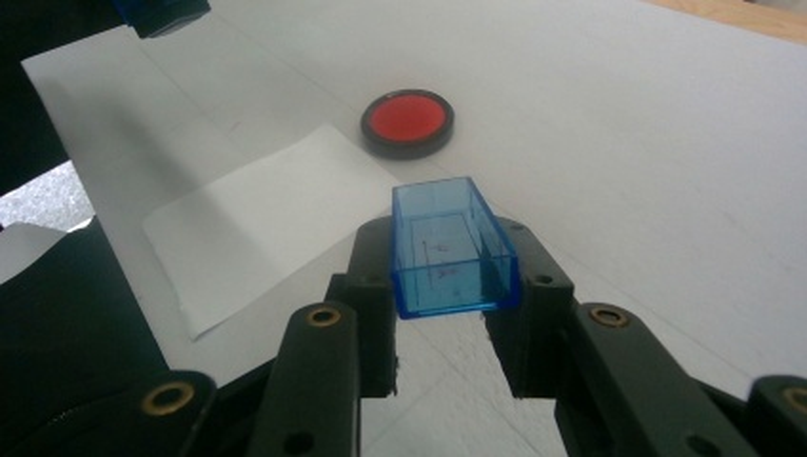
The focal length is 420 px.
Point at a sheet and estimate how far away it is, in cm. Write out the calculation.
Pixel: (257, 216)
Edges: (169, 276), (382, 169)
Span in the image = √((382 − 169)² + (276 − 169)²) = 238 px
Physical span ≈ 15.0 cm
Distance from the camera = focal length × physical span ÷ span in the image = 420 × 15.0 ÷ 238 = 26.5 cm
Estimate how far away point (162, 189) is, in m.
0.30
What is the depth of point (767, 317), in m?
0.20
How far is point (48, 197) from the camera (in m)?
1.29
